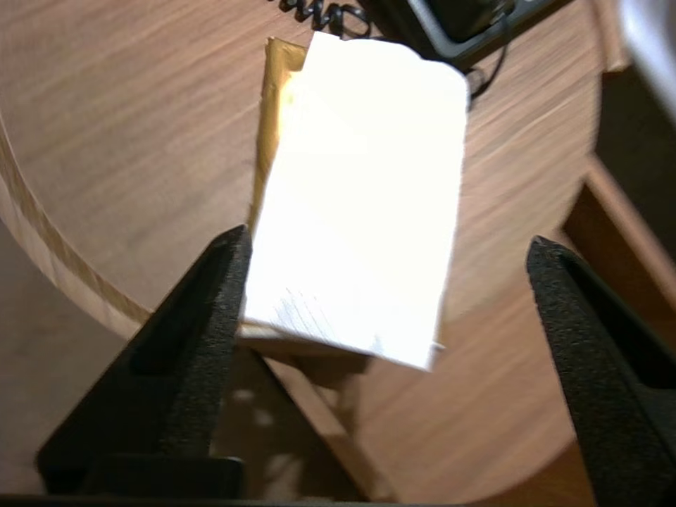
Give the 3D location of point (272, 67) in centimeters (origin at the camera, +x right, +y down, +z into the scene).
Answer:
(-2.8, -8.0, 19.9)

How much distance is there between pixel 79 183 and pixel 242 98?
0.102 meters

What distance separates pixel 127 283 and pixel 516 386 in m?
0.299

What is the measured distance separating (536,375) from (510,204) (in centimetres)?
16.9

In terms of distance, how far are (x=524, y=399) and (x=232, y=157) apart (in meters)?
0.294

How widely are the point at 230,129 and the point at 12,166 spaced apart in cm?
11.9

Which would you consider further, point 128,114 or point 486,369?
point 486,369

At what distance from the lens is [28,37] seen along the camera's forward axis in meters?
0.267

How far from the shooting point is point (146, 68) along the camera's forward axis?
0.268 m

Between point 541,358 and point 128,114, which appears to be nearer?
point 128,114

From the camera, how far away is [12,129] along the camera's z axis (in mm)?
259

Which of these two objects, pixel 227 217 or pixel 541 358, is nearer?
pixel 227 217

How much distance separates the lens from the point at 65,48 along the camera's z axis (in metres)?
0.267

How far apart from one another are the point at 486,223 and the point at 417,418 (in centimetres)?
17.0

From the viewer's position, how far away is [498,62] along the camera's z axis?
0.284m

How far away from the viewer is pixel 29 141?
0.848ft

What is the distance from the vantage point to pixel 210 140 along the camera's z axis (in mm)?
265

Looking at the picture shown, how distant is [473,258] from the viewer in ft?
0.895

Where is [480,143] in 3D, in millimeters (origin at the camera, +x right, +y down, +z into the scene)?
(89, -69, 283)

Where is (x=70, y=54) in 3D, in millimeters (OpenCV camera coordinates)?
(-153, -114, 267)

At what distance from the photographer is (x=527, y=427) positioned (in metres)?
0.365
